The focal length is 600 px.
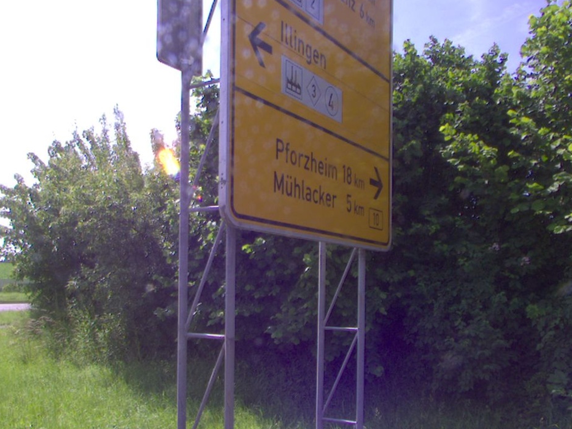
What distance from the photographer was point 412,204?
27.8 ft

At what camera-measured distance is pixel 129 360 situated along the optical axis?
10.8 meters

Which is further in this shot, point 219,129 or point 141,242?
point 141,242

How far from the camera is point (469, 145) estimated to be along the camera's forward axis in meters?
7.00

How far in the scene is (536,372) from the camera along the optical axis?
293 inches

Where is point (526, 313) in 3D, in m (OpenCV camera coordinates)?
(2.92, 1.18, 7.51)

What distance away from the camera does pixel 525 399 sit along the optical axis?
7186 millimetres

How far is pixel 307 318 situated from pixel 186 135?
3.89m

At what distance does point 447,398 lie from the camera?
751cm

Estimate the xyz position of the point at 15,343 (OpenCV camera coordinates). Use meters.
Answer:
(-6.38, 2.89, 13.56)

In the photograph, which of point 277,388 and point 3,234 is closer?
point 277,388

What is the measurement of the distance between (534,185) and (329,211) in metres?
3.59

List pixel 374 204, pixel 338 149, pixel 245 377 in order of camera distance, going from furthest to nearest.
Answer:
1. pixel 245 377
2. pixel 374 204
3. pixel 338 149

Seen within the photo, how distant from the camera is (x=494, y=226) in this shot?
7.90 metres

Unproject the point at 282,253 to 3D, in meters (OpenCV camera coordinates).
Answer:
(-0.06, 0.49, 7.82)

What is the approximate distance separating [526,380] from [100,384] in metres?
6.33

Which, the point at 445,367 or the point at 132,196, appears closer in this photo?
the point at 445,367

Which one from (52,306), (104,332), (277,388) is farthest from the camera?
(52,306)

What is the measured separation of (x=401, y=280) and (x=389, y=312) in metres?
0.41

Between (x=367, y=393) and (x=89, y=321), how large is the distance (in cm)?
660

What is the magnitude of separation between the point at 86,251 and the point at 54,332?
1854mm

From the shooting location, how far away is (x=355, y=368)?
8.11m

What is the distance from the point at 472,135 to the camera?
304 inches
